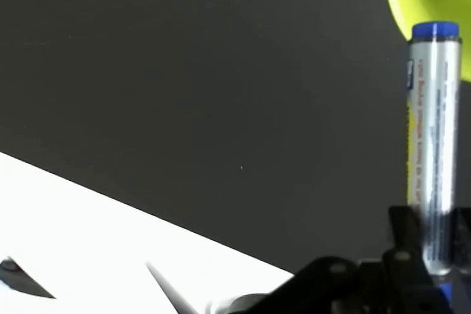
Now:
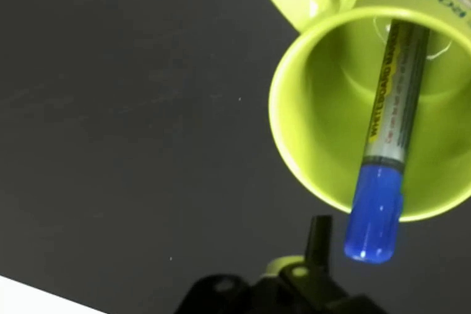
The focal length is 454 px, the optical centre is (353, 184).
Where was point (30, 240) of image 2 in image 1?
[108, 155]
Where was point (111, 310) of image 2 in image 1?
[180, 227]
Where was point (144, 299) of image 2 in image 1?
[212, 216]
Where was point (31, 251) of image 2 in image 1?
[109, 166]
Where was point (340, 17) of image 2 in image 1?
out of view
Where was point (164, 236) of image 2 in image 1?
[236, 151]
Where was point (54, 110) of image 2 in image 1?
[139, 16]
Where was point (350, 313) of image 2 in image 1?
on the gripper
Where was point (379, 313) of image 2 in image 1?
on the gripper
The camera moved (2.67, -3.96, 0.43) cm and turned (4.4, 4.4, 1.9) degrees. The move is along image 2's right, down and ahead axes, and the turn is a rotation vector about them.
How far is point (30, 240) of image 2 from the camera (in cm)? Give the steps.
Match in image 1: (108, 155)
Lens distortion: small
Corrected for the turn = (108, 155) rotated by (-4.4, -4.4, -1.9) degrees = (61, 198)
Disparity in y = 198 - 240 = -42 px
Pixels from centre = 198 - 184 = 14 px
Depth = (focal length * move down - pixels from centre * move ahead) / disparity = (454 * (-3.96) - 14 * 0.43) / (-42) = (-1797.84 - 6.02) / (-42) = -1803.86 / (-42) = 42.9 cm
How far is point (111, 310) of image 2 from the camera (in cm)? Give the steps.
Match in image 1: (180, 227)
Lens distortion: small
Corrected for the turn = (180, 227) rotated by (-4.4, -4.4, -1.9) degrees = (139, 271)
Disparity in y = 271 - 310 = -39 px
Pixels from centre = 271 - 184 = 87 px
Depth = (focal length * move down - pixels from centre * move ahead) / disparity = (454 * (-3.96) - 87 * 0.43) / (-39) = (-1797.84 - 37.41) / (-39) = -1835.25 / (-39) = 47.1 cm
